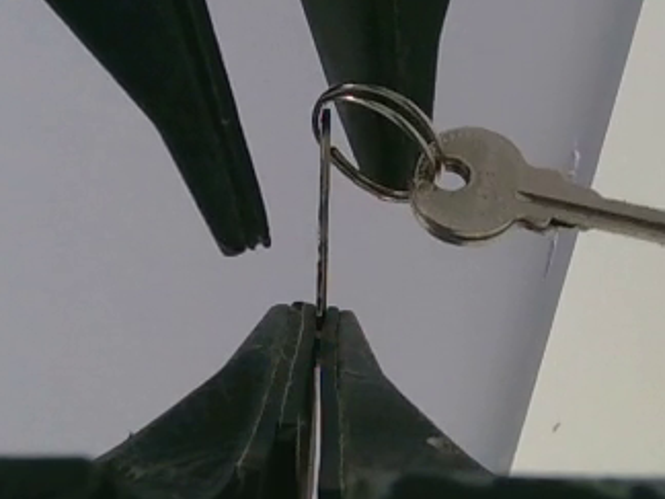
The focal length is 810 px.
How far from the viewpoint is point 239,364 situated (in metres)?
0.110

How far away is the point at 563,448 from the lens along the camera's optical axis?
497 millimetres

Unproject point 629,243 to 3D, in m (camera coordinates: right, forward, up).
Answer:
(0.173, 0.464, 0.004)

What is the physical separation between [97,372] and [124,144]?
18.2 centimetres

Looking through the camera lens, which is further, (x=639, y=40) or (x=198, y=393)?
(x=639, y=40)

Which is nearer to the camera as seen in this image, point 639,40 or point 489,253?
point 639,40

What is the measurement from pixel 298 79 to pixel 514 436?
0.329 m

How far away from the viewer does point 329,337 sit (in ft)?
0.411

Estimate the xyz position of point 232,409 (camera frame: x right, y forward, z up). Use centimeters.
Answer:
(-1.2, 9.4, -1.9)

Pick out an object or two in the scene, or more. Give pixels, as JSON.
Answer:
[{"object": "key ring", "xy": [388, 99]}]

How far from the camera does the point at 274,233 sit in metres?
0.618

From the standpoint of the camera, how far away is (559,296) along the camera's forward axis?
58.5cm

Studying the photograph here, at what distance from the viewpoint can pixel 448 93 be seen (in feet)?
1.962

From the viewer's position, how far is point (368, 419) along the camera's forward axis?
9.1 cm

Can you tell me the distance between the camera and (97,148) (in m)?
0.606

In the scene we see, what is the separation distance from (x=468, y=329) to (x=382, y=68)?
527 mm

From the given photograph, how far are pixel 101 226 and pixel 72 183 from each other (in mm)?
39

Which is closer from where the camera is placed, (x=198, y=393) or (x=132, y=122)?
(x=198, y=393)
